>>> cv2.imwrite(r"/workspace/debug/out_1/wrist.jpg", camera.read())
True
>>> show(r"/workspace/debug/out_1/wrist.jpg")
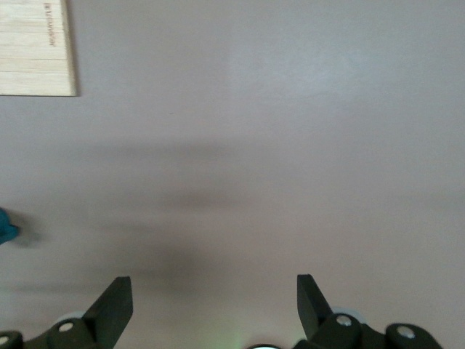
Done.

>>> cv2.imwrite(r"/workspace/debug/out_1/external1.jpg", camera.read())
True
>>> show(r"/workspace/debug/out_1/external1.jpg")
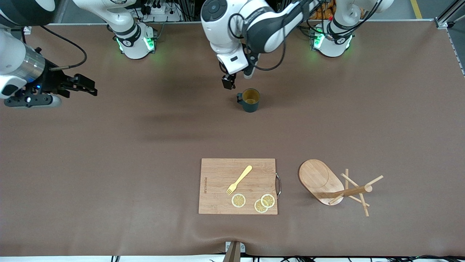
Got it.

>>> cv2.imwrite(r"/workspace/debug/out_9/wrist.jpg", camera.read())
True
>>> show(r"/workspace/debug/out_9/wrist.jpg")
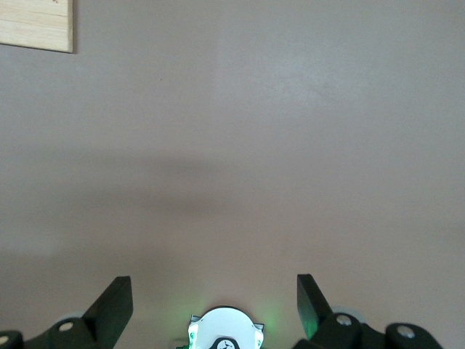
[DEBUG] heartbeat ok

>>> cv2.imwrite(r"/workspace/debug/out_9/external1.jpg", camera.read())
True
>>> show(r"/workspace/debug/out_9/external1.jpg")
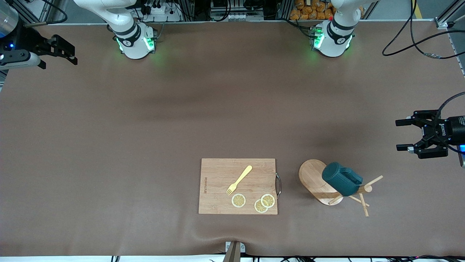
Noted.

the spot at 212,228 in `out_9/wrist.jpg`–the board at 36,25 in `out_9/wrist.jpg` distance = 21.8 inches
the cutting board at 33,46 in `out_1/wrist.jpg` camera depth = 20.0 inches
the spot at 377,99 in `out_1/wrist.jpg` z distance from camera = 19.9 inches
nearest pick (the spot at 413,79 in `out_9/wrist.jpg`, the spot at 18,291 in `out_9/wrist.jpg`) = the spot at 413,79 in `out_9/wrist.jpg`
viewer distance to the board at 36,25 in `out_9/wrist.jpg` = 21.8 inches
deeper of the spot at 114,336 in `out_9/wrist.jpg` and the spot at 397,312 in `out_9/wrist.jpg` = the spot at 397,312 in `out_9/wrist.jpg`
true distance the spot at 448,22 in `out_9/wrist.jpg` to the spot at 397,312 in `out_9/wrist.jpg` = 26.0 inches
